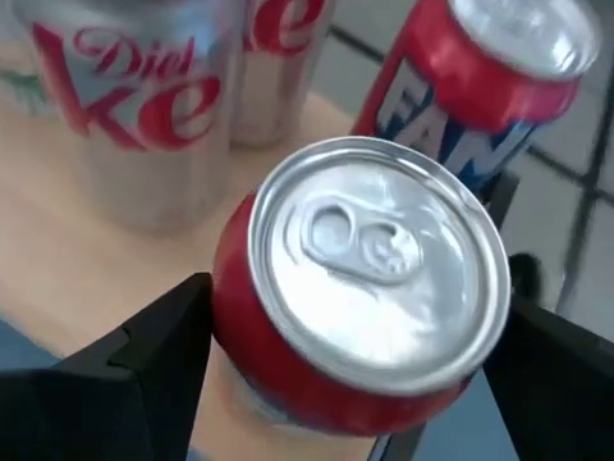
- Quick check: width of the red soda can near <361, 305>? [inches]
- I'd estimate 2.4 inches.
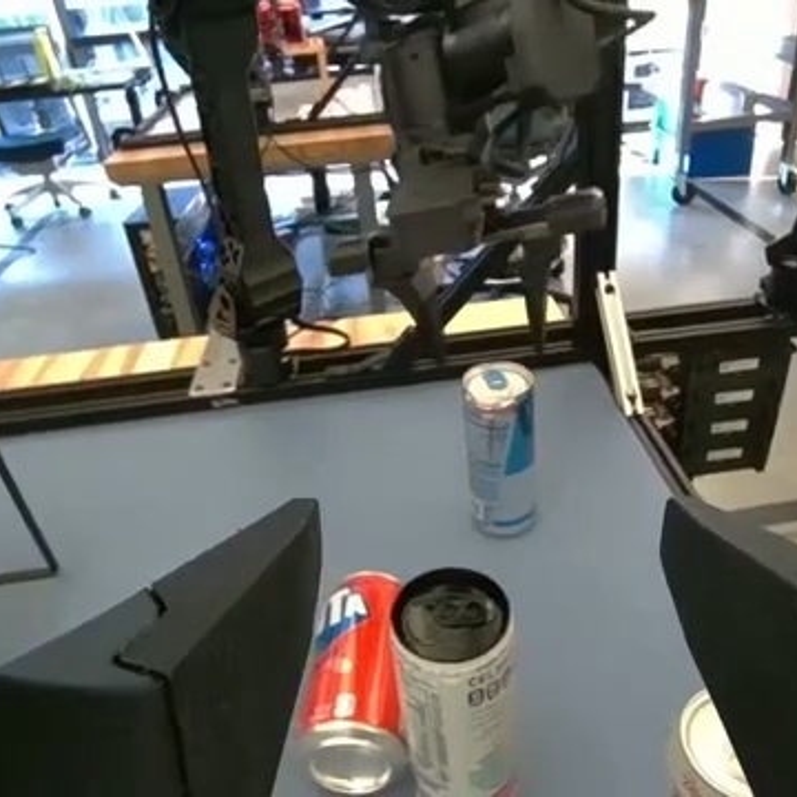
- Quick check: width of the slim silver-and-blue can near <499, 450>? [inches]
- I'd estimate 2.0 inches.
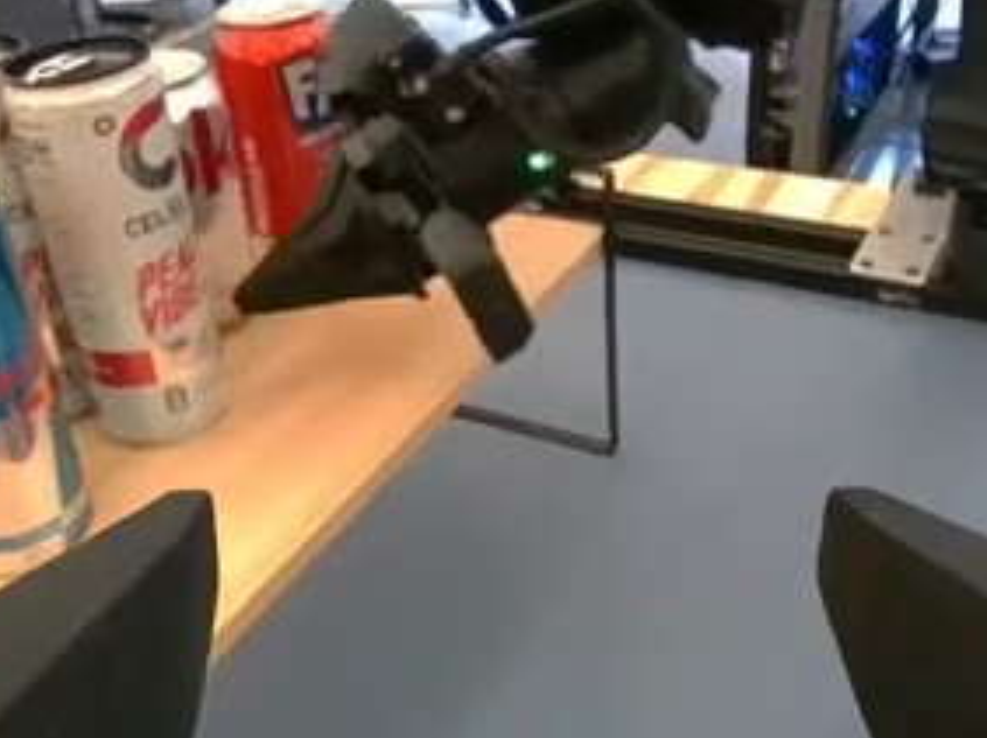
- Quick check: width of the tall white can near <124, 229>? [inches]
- I'd estimate 2.0 inches.
